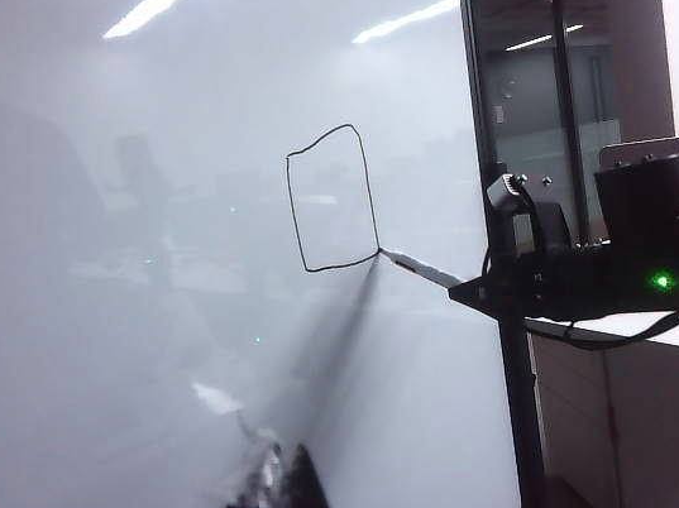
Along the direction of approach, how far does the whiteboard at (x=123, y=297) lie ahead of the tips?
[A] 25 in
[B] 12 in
[B] 12 in

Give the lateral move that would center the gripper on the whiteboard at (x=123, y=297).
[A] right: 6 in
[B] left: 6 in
[B] left: 6 in

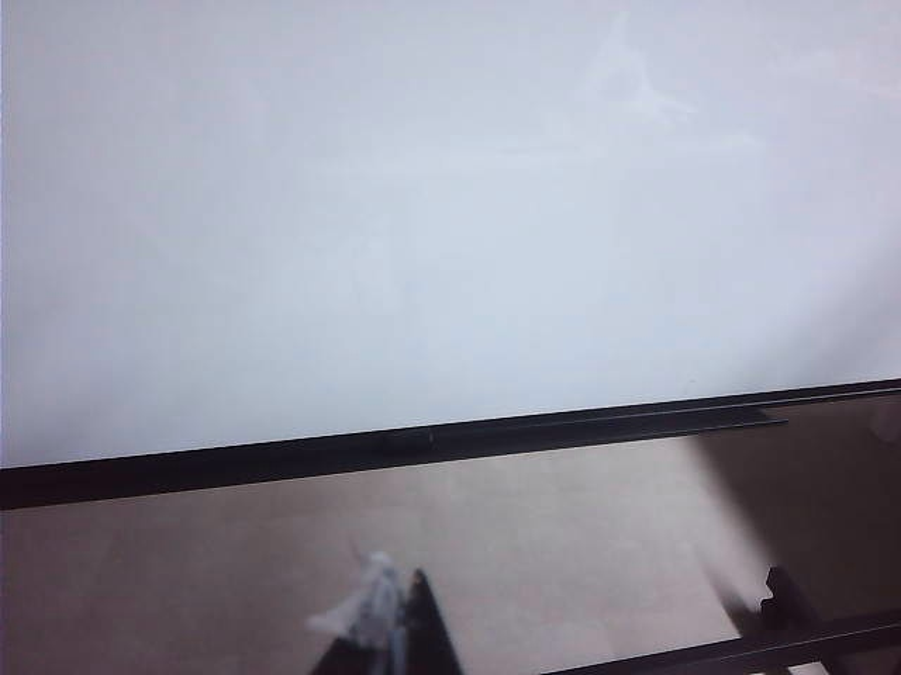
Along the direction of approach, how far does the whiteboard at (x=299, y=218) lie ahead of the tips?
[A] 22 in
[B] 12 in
[B] 12 in

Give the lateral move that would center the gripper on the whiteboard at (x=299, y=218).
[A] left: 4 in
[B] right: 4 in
[A] left: 4 in

